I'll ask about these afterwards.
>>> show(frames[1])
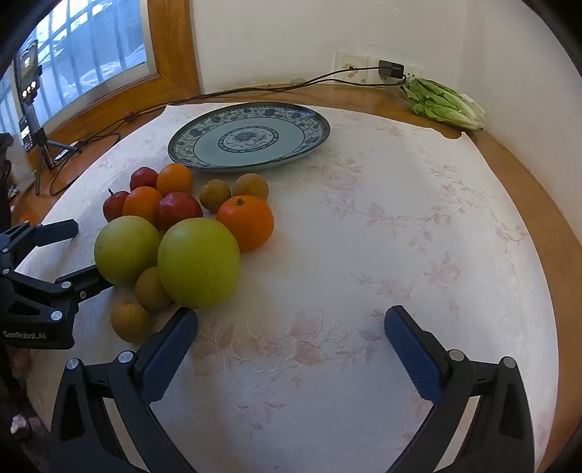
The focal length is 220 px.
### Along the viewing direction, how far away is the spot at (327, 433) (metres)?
0.077 metres

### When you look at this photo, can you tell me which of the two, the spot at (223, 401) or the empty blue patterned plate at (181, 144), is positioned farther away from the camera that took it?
The empty blue patterned plate at (181, 144)

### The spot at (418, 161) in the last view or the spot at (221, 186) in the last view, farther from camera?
The spot at (418, 161) in the last view

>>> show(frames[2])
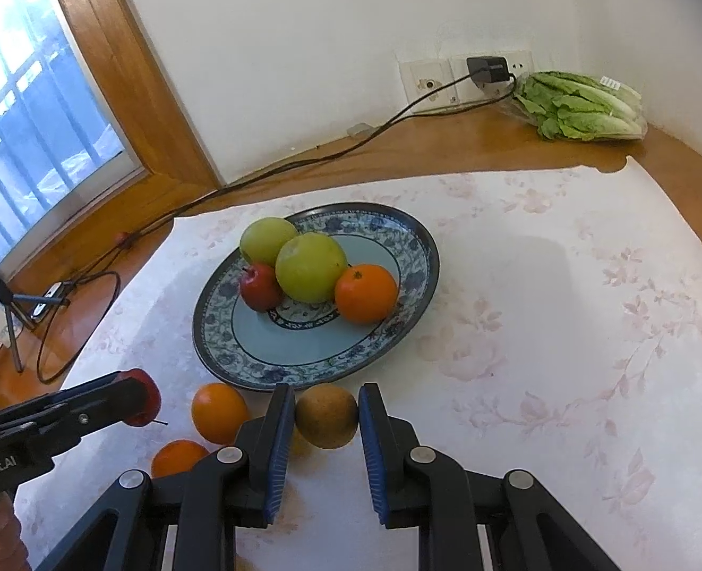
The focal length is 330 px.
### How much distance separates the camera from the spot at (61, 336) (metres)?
0.333 metres

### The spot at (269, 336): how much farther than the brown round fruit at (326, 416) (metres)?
0.095 metres

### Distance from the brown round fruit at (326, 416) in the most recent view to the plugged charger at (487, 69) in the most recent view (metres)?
0.503 metres

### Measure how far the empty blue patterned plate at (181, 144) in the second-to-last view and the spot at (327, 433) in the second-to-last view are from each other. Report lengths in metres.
0.278 metres

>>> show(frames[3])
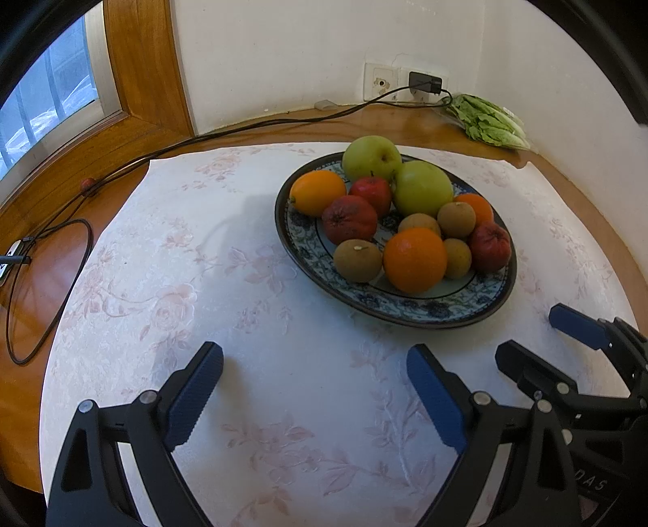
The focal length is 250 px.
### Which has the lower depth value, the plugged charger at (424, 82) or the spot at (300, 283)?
The spot at (300, 283)

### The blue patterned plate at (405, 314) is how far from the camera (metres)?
0.118 metres

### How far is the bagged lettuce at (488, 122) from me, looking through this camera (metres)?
0.322 metres

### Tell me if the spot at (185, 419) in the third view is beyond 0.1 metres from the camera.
No

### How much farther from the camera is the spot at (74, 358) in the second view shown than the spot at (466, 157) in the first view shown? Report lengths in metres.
0.050 metres

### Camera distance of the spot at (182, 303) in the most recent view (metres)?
0.134 metres

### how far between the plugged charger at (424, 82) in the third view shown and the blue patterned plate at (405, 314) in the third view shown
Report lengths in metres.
0.515 metres

